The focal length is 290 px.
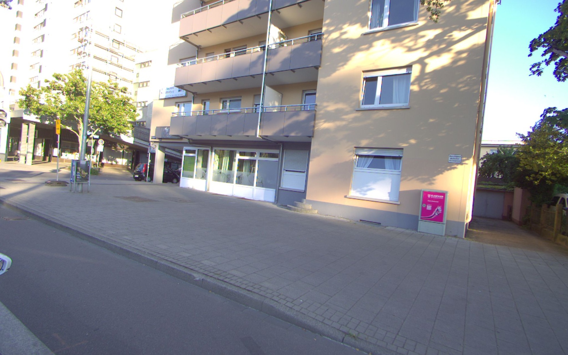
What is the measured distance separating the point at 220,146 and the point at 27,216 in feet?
35.3

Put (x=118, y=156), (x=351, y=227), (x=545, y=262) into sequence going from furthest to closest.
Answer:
(x=118, y=156) → (x=351, y=227) → (x=545, y=262)

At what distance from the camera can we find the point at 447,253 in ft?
22.7

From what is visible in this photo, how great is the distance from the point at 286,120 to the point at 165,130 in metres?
10.7

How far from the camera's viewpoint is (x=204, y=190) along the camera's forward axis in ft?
58.5

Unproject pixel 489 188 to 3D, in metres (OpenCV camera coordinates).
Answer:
(17.77, 0.22, 25.42)

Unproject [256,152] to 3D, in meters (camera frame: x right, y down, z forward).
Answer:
(-1.53, -1.68, 15.61)

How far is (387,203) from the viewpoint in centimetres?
1022

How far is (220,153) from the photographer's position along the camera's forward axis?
58.6ft

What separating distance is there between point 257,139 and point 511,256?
11.1m

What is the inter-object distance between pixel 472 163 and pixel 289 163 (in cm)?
775

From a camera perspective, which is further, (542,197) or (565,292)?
(542,197)

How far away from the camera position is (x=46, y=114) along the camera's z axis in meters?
29.0

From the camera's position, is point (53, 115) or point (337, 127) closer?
point (337, 127)

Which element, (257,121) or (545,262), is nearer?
(545,262)

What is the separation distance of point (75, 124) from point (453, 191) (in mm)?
37391

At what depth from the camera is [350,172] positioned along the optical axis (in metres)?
11.0

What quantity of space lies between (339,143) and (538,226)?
43.5 ft

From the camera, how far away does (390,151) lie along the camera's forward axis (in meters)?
10.3

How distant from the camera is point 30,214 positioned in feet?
23.4

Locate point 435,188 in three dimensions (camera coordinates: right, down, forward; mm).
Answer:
(4824, 99, 9406)

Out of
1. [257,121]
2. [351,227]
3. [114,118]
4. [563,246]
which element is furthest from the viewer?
[114,118]

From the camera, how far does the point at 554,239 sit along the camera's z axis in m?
11.0
